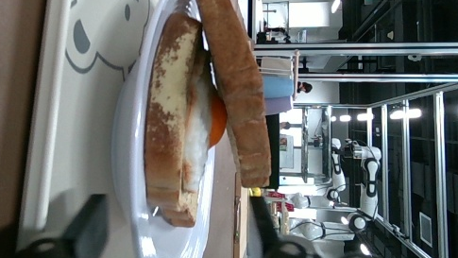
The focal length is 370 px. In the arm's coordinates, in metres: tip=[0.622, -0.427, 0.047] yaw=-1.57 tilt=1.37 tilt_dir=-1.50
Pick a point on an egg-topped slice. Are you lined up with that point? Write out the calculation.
Egg-topped slice: pixel (173, 110)
Spot straight below the gripper: (144, 221)
Error right in the image ≈ 0.010 m
Error up in the image ≈ 0.051 m
Image right, in the arm's axes = (cos(yaw), sin(yaw)) = (cos(-1.57), sin(-1.57)) = (0.001, -1.000)
Image up, in the arm's axes = (-sin(yaw), cos(yaw)) = (1.000, 0.001)
Move = error right · image right + error up · image up = 0.010 · (0.001, -1.000) + 0.051 · (1.000, 0.001) = (0.051, -0.010) m
Goal = tip + move = (0.622, -0.427) + (0.051, -0.010) = (0.673, -0.437) m
Length of the move = √(0.051² + (-0.010)²) = 0.052 m
Lined up (within 0.02 m)? 0.052 ≥ 0.02, so no
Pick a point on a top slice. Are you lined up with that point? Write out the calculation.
Top slice: pixel (229, 91)
Spot straight below the gripper: (144, 221)
Error right in the image ≈ 0.019 m
Error up in the image ≈ 0.059 m
Image right, in the arm's axes = (cos(yaw), sin(yaw)) = (cos(-1.57), sin(-1.57)) = (0.001, -1.000)
Image up, in the arm's axes = (-sin(yaw), cos(yaw)) = (1.000, 0.001)
Move = error right · image right + error up · image up = 0.019 · (0.001, -1.000) + 0.059 · (1.000, 0.001) = (0.059, -0.019) m
Goal = tip + move = (0.622, -0.427) + (0.059, -0.019) = (0.681, -0.446) m
Length of the move = √(0.059² + (-0.019)²) = 0.062 m
Lined up (within 0.02 m)? 0.062 ≥ 0.02, so no
